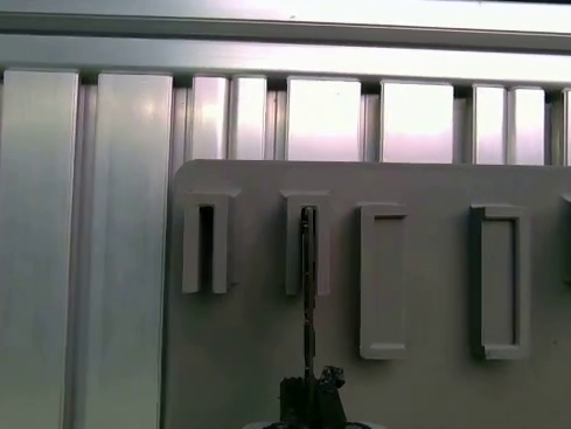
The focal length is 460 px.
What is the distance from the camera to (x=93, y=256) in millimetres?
188

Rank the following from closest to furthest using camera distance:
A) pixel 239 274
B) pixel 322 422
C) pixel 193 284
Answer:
pixel 322 422
pixel 193 284
pixel 239 274

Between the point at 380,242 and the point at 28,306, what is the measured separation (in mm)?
144

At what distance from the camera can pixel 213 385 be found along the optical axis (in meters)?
0.185

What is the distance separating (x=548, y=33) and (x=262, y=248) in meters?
0.152

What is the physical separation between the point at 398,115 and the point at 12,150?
6.34 inches

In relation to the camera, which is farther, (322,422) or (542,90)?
(542,90)

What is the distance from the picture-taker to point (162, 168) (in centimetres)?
18.9

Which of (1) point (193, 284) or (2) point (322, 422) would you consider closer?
(2) point (322, 422)

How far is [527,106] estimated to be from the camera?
7.74 inches

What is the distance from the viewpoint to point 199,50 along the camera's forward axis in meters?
0.190

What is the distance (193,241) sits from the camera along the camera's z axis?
16.2 centimetres

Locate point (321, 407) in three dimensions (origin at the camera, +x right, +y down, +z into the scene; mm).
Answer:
(10, 56, 135)

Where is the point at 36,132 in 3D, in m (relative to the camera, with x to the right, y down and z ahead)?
(-0.103, -0.034, 0.188)

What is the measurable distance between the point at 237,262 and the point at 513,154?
0.124 metres

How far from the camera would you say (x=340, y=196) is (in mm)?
185

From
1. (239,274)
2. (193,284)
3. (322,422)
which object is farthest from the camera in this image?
(239,274)

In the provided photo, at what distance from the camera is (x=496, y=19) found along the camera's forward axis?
19.4 cm

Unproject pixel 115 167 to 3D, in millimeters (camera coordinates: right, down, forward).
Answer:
(-70, -19, 189)

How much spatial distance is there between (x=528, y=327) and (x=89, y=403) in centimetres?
17.6

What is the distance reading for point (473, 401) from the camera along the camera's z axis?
7.41 inches

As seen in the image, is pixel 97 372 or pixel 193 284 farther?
pixel 97 372

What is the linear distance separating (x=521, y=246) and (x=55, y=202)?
186 mm
